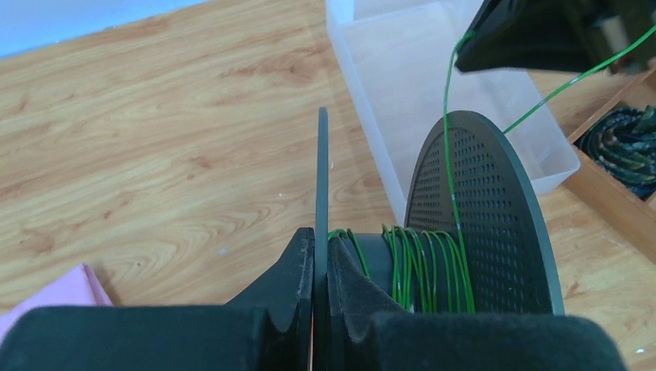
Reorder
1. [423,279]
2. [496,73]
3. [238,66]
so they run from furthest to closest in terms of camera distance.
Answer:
1. [238,66]
2. [496,73]
3. [423,279]

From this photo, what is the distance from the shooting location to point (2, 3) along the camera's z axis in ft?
1.59

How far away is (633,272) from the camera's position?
0.39 metres

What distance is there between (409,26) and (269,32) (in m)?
0.18

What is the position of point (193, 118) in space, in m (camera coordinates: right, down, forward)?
(-0.159, -0.079, 0.478)

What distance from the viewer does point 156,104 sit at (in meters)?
0.49

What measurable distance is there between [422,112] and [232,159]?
223mm

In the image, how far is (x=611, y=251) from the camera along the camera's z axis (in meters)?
0.40

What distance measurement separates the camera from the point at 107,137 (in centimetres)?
47.1

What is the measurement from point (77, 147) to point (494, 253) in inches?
18.97

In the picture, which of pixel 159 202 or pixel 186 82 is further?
pixel 186 82

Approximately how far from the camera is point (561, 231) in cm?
41.2

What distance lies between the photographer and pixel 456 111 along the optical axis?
7.27 inches

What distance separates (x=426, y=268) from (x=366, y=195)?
0.27 meters

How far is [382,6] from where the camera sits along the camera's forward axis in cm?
51.9

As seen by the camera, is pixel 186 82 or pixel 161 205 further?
pixel 186 82

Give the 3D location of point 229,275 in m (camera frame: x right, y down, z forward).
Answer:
(-0.098, 0.089, 0.403)

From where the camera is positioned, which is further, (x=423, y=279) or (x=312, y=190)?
(x=312, y=190)

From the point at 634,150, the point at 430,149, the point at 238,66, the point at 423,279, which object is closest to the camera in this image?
the point at 423,279

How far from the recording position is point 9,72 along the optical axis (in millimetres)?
514

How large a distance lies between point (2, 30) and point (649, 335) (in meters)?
0.80

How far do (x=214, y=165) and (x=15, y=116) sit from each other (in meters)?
0.26

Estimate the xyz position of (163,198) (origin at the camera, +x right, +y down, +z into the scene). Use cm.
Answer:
(-17.9, 1.4, 43.8)
